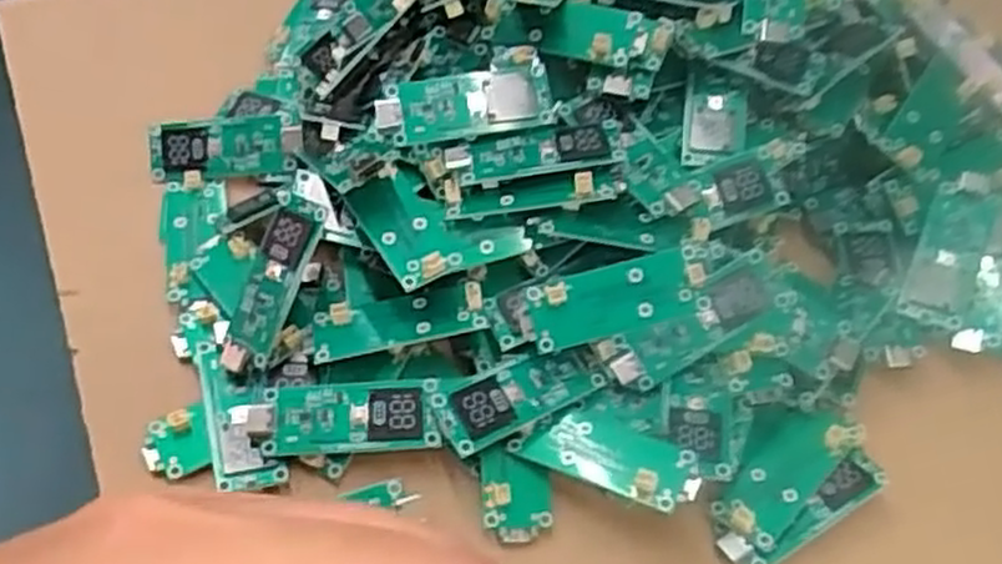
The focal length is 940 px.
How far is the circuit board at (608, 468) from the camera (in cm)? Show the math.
Opposite edges: (530, 432), (694, 496)
Physical size ≈ 4.7 cm
Size in the image = sqrt((694 - 530)^2 + (496 - 432)^2) = 176 px
Distance = focal length * physical size / size in the image = 940 * 4.7 / 176 = 25.1 cm
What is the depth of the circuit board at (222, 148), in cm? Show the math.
Opposite edges: (150, 165), (293, 157)
Physical size ≈ 4.7 cm
Size in the image = sqrt((293 - 150)^2 + (165 - 157)^2) = 143 px
Distance = focal length * physical size / size in the image = 940 * 4.7 / 143 = 30.9 cm
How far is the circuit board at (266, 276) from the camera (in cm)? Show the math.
Opposite edges: (299, 198), (230, 373)
Physical size ≈ 5.3 cm
Size in the image = sqrt((299 - 230)^2 + (373 - 198)^2) = 188 px
Distance = focal length * physical size / size in the image = 940 * 5.3 / 188 = 26.5 cm
